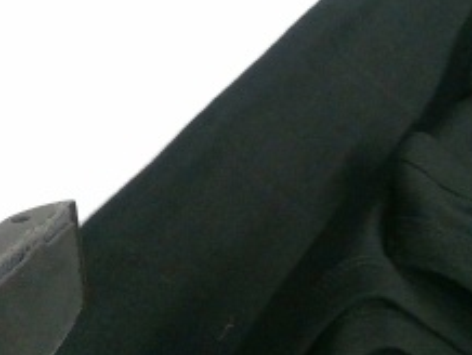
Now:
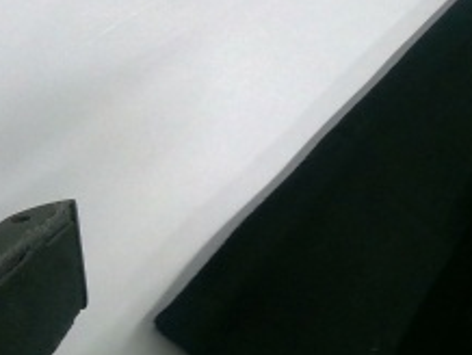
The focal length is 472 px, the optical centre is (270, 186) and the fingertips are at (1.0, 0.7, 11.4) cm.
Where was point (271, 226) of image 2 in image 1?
[125, 215]
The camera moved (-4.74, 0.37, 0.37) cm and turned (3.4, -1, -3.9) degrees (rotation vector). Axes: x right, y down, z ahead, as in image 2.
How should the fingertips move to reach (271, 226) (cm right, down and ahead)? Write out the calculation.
Match in image 1: (125, 215)
Lens distortion: small
Without the rotation = (125, 215) rotated by (-3.4, 1, 3.9) degrees = (131, 233)
Disparity in x = 131 - 271 = -140 px
Pixels from centre = 131 - 270 = -139 px
Depth = (focal length * move right - pixels from centre * move ahead) / disparity = (472 * (-4.74) - (-139) * 0.37) / (-140) = (-2237.28 - (-51.43)) / (-140) = -2185.85 / (-140) = 15.6 cm
Right of the camera = (x - centre x) * depth / focal length = (271 - 270) * 15.6 / 472 = 0.0 cm
Down from the camera = (y - centre y) * depth / focal length = (226 - 186) * 15.6 / 472 = 1.3 cm
From the fingertips = (right, down, depth) - fingertips = (0.0, 1.3, 15.6) - (1.0, 0.7, 11.4) = (-1.0, 0.6, 4.2) cm
Would the fingertips close on that exact spot? no
